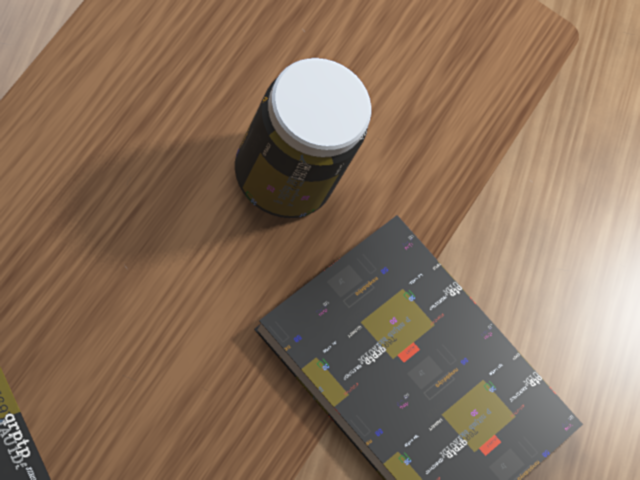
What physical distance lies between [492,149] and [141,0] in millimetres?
287

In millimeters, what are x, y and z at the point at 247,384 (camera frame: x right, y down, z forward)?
(-50, 100, 1346)

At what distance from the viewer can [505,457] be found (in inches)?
53.27

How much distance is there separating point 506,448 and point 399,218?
18.4 cm

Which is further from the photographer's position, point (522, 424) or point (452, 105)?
point (452, 105)

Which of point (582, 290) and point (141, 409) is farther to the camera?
point (582, 290)

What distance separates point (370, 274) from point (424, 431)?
4.74 inches

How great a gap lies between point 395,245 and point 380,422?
0.136 metres

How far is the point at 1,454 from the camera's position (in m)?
1.239

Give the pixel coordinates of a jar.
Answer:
(302,138)

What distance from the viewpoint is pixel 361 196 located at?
142.7 cm

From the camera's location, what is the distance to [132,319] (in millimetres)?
1344

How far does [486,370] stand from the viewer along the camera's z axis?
1.376 metres

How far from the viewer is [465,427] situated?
1.355 metres

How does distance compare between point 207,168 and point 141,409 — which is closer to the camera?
point 141,409

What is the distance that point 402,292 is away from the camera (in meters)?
1.384

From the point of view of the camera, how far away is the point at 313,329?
135.5 cm

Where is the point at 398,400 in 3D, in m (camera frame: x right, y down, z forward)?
(0.055, 0.112, 1.350)
